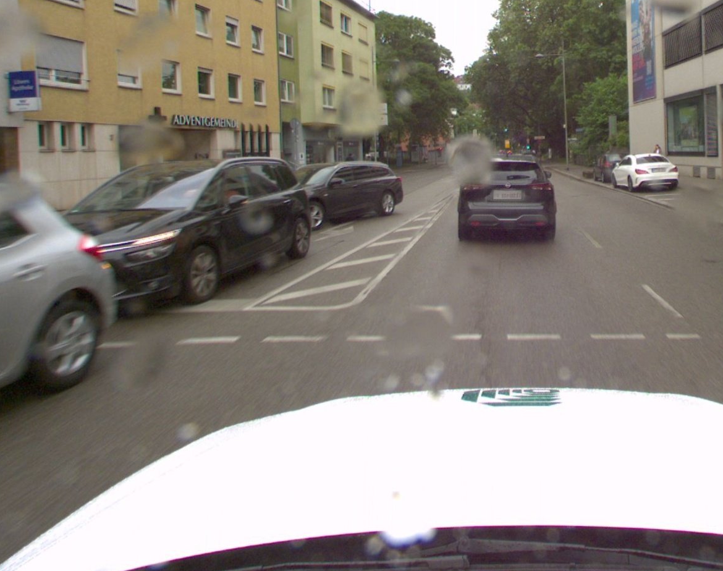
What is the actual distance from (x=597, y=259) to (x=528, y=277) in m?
1.77

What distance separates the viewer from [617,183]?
23.0 m

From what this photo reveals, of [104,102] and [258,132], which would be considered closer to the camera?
[104,102]

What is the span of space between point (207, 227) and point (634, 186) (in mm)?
17659

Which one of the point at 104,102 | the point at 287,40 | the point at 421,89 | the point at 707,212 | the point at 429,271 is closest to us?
the point at 429,271

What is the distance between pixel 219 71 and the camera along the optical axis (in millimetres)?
30803

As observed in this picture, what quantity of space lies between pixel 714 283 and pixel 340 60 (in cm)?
3905

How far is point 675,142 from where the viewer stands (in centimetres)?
2862

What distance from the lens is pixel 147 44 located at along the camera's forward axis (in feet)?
85.7

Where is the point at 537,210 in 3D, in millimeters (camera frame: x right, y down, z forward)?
(3004, -1202, 9832)

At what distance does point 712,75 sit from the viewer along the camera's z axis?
22.1 meters

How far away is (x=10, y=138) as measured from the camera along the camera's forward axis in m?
21.1

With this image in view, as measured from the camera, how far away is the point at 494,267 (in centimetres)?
917

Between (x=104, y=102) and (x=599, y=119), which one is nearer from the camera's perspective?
(x=104, y=102)

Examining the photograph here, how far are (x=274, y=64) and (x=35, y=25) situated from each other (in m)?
15.9

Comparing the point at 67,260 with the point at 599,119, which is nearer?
the point at 67,260

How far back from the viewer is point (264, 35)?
34420 mm

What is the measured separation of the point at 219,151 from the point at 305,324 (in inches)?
1042

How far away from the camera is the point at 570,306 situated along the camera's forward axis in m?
6.64

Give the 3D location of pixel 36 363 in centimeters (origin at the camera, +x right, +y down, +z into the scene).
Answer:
(-201, 43, 468)

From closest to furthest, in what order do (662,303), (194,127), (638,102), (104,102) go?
(662,303) < (104,102) < (194,127) < (638,102)

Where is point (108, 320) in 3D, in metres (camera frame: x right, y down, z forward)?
(-1.85, 0.20, 5.34)

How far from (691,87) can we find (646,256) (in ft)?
66.9
